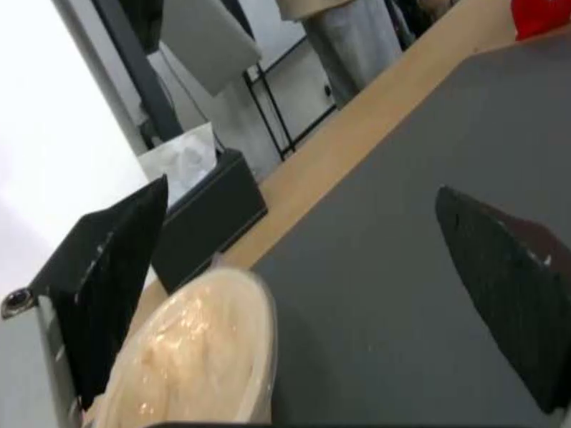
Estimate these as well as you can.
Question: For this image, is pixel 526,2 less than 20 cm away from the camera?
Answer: no

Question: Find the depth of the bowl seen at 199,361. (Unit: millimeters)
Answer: 324 mm

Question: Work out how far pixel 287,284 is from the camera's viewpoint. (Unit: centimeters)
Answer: 40.6 cm

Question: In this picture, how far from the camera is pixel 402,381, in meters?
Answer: 0.242 m

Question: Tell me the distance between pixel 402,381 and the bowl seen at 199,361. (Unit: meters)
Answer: 0.180 m

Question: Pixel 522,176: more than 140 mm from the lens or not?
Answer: yes

